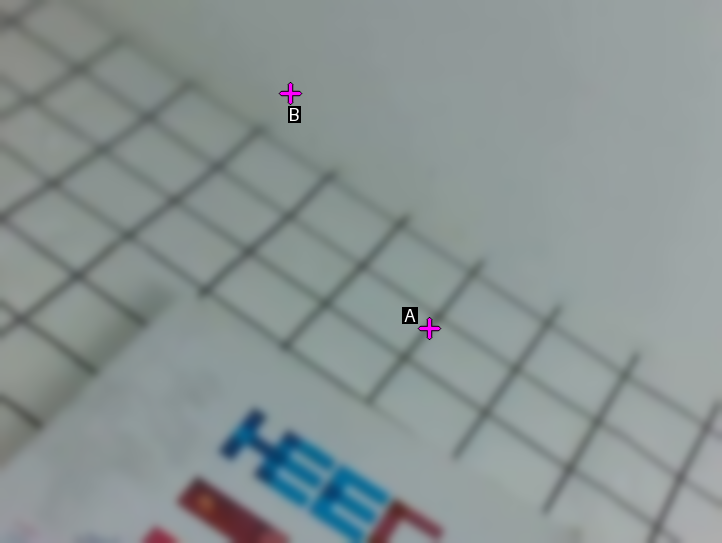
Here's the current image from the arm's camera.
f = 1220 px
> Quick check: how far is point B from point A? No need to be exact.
147 mm
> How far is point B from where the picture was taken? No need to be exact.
643 mm
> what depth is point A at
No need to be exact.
598 mm
